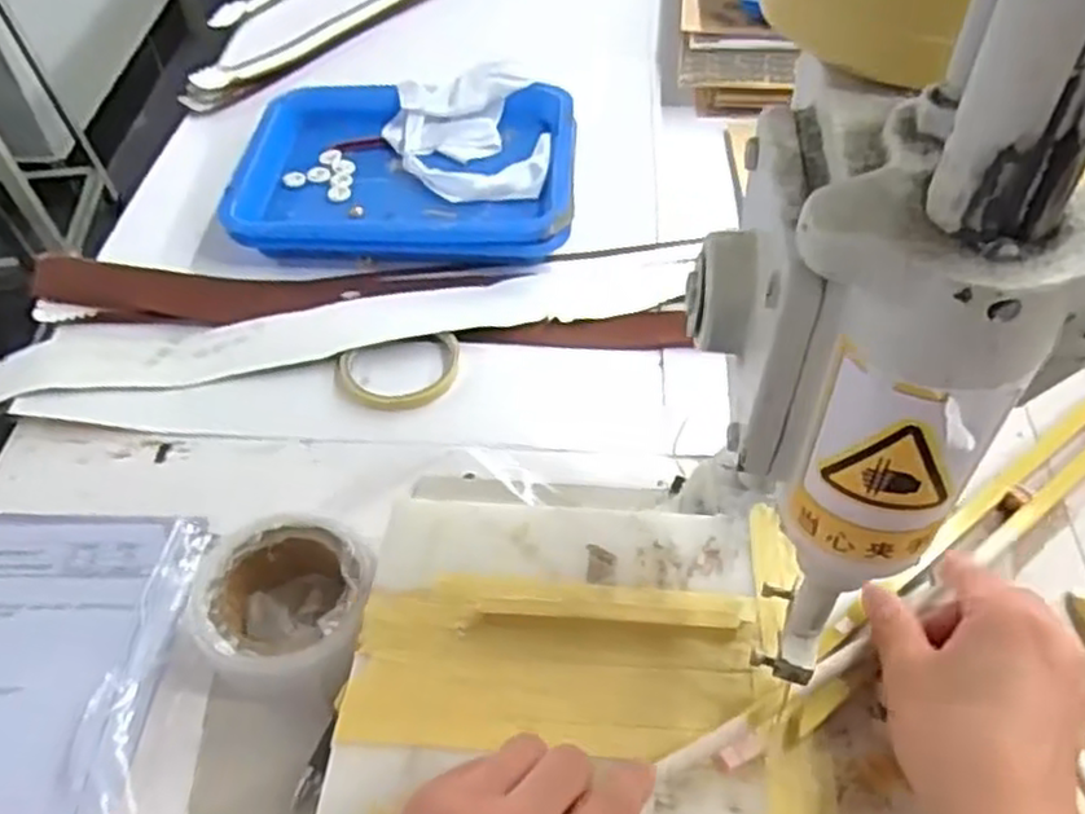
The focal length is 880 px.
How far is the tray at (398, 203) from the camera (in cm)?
77.4
